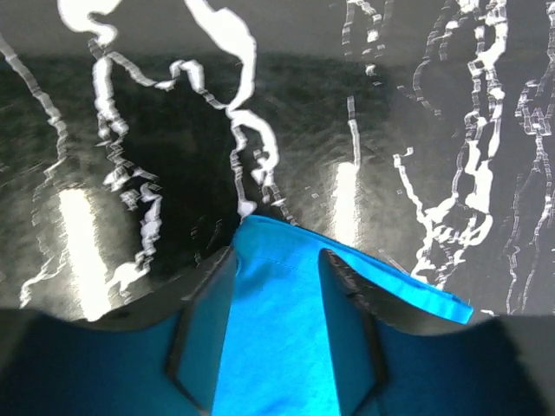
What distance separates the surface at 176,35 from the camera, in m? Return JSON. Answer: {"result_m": 0.120}
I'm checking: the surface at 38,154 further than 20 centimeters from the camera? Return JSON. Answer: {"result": false}
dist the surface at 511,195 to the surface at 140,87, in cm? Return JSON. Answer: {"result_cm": 21.1}
